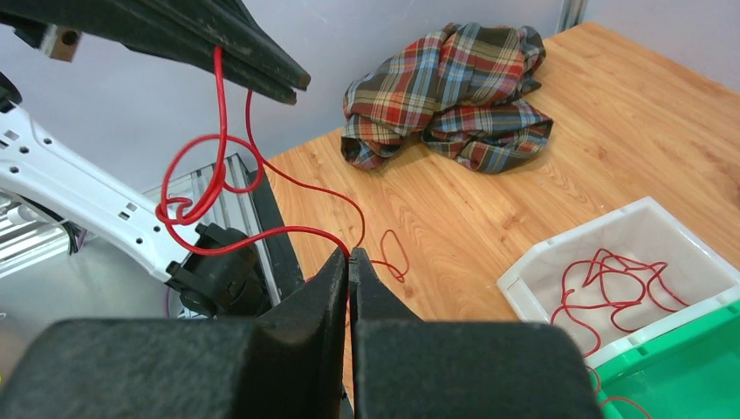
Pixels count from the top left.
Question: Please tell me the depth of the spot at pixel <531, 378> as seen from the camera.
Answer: about 0.03 metres

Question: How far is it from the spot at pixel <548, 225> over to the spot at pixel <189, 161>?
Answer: about 0.59 metres

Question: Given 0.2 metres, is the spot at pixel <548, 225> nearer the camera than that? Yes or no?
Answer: no

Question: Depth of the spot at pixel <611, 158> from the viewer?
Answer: about 0.53 metres

